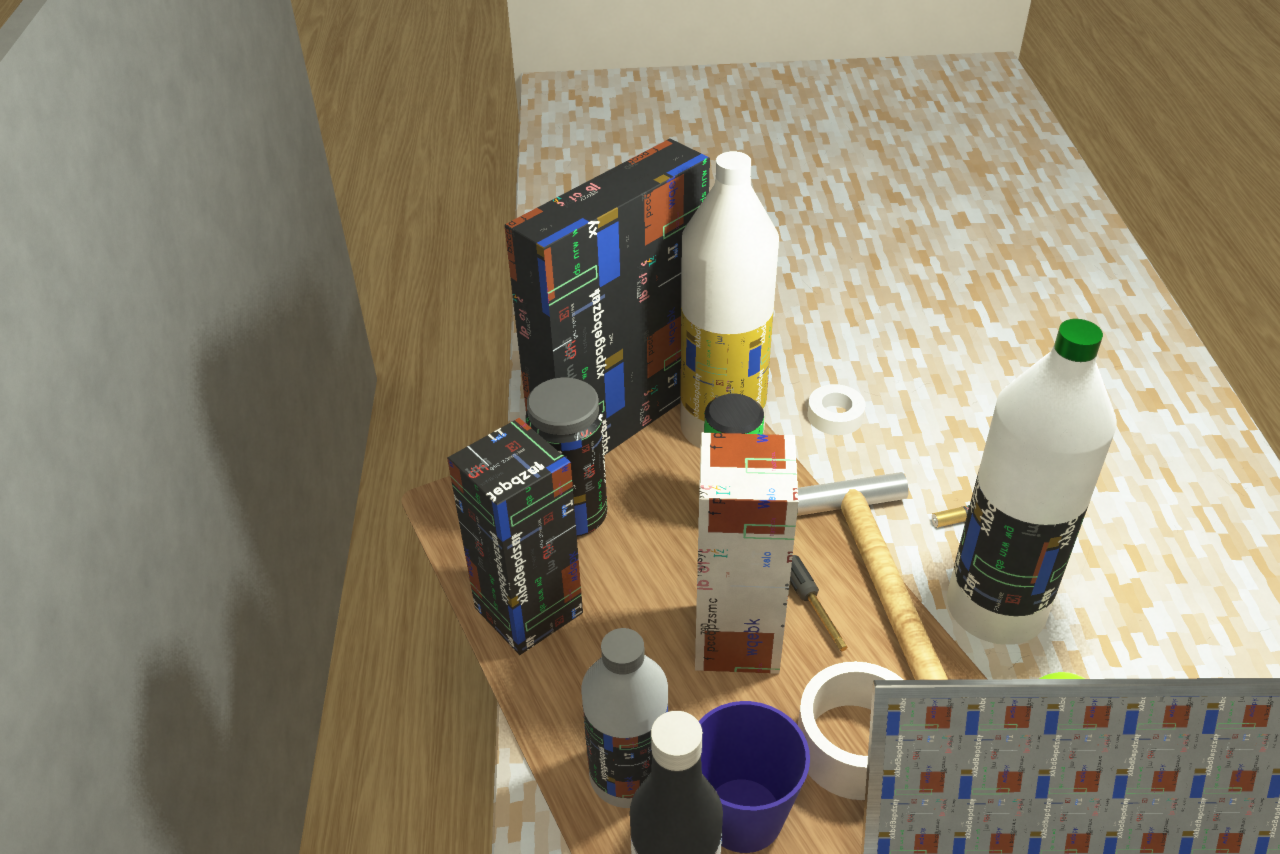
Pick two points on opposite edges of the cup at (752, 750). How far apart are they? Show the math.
True span ≈ 10.0 cm
Edges: (739, 701), (775, 837)
Apparent span = √((775 - 739)² + (837 - 701)²) = 141 px
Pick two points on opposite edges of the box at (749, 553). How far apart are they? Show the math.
True span ≈ 7.1 cm
Edges: (698, 552), (792, 554)
Apparent span = √((792 - 698)² + (554 - 552)²) = 94 px
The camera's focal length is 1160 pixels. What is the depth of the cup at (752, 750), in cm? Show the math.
Distance = focal length · true span / apparent span = 1160 · 10.0 / 141 = 82.3 cm
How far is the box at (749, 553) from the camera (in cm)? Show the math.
Distance = focal length · true span / apparent span = 1160 · 7.1 / 94 = 87.6 cm
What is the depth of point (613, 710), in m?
0.817
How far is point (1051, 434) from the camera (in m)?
0.846
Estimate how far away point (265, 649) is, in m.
1.438
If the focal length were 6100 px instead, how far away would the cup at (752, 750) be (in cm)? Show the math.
Distance = focal length · true span / apparent span = 6100 · 10.0 / 141 = 432.6 cm
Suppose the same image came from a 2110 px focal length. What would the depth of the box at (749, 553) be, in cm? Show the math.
Distance = focal length · true span / apparent span = 2110 · 7.1 / 94 = 159.4 cm
